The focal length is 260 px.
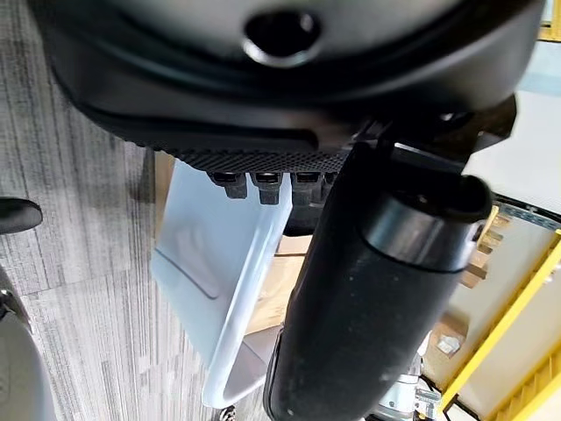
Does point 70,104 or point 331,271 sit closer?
point 331,271

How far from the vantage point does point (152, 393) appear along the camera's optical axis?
0.945m

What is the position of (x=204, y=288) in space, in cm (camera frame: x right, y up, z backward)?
(-13.8, -10.4, -40.8)

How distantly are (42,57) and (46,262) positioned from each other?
1.359ft

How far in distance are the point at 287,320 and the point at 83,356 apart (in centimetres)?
92.6

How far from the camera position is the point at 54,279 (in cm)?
60.9

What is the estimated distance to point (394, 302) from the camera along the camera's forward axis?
6.2 cm

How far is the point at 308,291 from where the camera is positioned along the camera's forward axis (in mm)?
72

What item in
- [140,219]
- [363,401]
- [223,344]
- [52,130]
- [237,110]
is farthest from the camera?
[140,219]

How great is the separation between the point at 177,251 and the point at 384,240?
1.617ft

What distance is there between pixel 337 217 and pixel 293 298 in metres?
0.033

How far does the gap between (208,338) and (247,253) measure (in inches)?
6.29

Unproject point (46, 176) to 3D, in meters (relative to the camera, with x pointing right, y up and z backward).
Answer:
(-0.490, 0.088, -0.520)

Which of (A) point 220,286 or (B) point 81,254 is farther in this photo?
(B) point 81,254

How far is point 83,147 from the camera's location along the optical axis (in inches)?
21.31

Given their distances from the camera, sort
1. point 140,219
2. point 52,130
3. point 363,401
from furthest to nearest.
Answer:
point 140,219 → point 52,130 → point 363,401

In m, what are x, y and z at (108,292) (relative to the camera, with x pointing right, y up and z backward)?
(-0.493, -0.189, -0.703)

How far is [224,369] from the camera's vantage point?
1.219 ft

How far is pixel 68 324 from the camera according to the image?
0.669 metres

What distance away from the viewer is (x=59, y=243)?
58.3 centimetres

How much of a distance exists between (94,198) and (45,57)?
275 millimetres

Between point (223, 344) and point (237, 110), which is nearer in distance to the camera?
point (237, 110)

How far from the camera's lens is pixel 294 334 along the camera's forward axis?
0.261 ft
